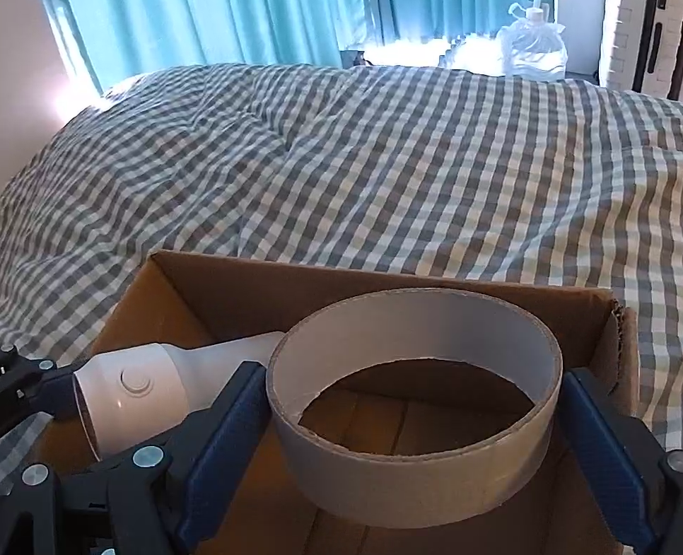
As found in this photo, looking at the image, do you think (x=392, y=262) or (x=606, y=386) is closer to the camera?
(x=606, y=386)

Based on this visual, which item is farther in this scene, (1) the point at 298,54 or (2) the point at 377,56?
(2) the point at 377,56

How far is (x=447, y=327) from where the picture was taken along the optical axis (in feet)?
0.493

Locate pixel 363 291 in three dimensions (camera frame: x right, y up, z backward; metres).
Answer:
(0.009, -0.006, -0.178)

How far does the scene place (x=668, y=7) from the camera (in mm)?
982

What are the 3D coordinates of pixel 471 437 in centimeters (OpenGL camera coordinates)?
(6.7, -8.7, -21.6)

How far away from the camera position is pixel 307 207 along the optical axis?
1.156ft

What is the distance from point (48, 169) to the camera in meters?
0.431

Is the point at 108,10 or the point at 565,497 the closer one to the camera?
the point at 565,497

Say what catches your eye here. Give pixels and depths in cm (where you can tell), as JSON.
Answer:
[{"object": "brown cardboard box", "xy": [389, 288]}, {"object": "grey tape ring", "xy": [417, 415]}, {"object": "bedcover", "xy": [558, 174], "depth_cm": 31.5}]

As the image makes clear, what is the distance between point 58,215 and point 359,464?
397 mm

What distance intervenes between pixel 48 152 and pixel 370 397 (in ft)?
2.112

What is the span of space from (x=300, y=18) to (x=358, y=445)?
5.292 ft

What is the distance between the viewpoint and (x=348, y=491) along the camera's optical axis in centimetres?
9.2

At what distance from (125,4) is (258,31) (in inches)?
21.19

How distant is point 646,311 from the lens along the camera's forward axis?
0.732 ft

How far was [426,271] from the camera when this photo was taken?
290 millimetres

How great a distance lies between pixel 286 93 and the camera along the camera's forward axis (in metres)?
0.491
